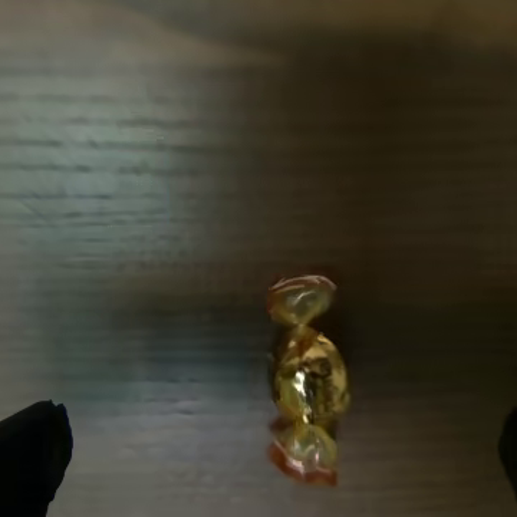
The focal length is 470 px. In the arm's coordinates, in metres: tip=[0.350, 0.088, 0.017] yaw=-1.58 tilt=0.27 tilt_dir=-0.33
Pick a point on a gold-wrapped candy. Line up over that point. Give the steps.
Gold-wrapped candy: pixel (305, 381)
Where the gripper would land: (286, 370)
Offset right in the image ≈ 0.005 m
Offset up in the image ≈ -0.003 m
Image right, in the arm's axes = (cos(yaw), sin(yaw)) = (cos(-1.58), sin(-1.58)) = (-0.009, -1.000)
Image up, in the arm's axes = (-sin(yaw), cos(yaw)) = (1.000, -0.009)
Move = offset right × image right + offset up × image up = 0.005 × (-0.009, -1.000) + (-0.003) × (1.000, -0.009) = (-0.003, -0.005) m
New position = tip + move = (0.350, 0.088) + (-0.003, -0.005) = (0.347, 0.083) m
Distance to move = √((-0.003)² + (-0.005)²) = 0.006 m
Lined up to begin with (within 0.02 m)? 0.006 < 0.02, so yes
